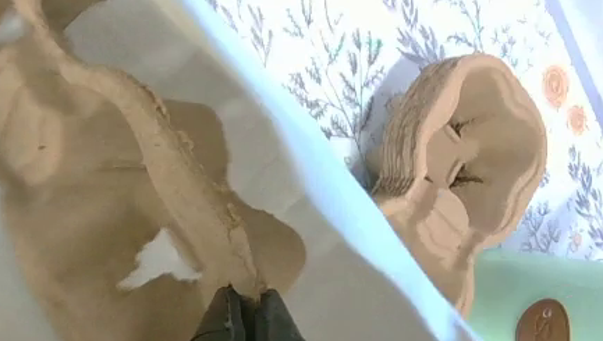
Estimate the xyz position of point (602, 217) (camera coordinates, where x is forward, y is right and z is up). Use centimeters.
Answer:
(56.9, 27.4, -4.5)

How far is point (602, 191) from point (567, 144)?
0.217ft

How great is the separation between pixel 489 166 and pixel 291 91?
14.5cm

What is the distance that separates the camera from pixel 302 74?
399 millimetres

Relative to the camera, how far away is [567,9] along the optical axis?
0.543 meters

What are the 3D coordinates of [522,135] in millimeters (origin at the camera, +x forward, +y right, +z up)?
(412, 145, 22)

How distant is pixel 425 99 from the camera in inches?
14.51

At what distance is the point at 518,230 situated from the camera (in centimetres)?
50.8

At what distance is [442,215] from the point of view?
363 mm

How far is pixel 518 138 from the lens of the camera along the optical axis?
41.4 centimetres

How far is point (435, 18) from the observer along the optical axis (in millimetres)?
461

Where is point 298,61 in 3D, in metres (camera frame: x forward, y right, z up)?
(0.397, -0.003, 0.069)

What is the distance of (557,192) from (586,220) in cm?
4.9

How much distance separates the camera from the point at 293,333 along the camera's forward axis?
0.357 feet

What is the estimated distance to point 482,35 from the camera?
0.487 m

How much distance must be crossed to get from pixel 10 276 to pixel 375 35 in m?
0.283
